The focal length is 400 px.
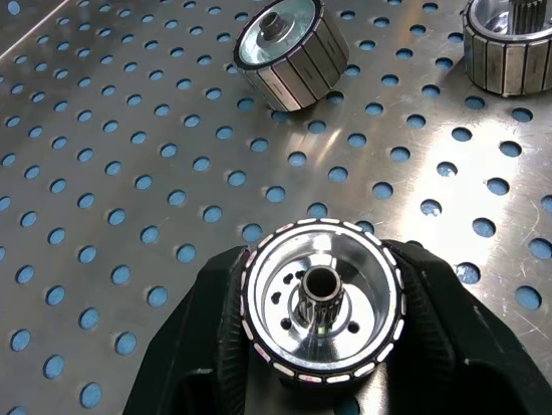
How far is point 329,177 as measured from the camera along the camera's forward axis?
134mm

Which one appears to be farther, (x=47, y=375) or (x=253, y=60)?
(x=253, y=60)

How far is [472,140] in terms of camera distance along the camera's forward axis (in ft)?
0.431

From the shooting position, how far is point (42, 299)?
129 mm

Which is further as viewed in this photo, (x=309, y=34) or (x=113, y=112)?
(x=113, y=112)

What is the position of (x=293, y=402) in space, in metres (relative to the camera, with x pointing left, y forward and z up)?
(-0.004, 0.093, -0.046)

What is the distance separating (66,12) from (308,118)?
0.169m

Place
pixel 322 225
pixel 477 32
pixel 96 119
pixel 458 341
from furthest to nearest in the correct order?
pixel 96 119
pixel 477 32
pixel 322 225
pixel 458 341

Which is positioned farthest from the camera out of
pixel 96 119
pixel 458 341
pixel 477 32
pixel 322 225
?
pixel 96 119

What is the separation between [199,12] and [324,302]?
0.170 m

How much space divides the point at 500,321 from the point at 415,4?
0.149 m

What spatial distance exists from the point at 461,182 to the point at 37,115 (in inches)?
7.15

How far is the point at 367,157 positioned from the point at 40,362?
0.402 feet

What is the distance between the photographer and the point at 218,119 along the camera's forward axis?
0.157 meters

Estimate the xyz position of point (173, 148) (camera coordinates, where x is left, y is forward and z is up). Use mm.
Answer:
(41, 155, 23)

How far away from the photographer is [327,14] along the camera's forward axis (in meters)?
0.136

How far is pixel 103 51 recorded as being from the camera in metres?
0.196

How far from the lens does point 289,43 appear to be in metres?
0.138

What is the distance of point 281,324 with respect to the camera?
3.95 inches

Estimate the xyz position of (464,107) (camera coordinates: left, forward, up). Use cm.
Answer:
(-6.7, 13.9, 3.6)

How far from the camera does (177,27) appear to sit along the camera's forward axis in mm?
195

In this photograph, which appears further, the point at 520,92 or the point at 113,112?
the point at 113,112

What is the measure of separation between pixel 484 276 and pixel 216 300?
0.073 metres
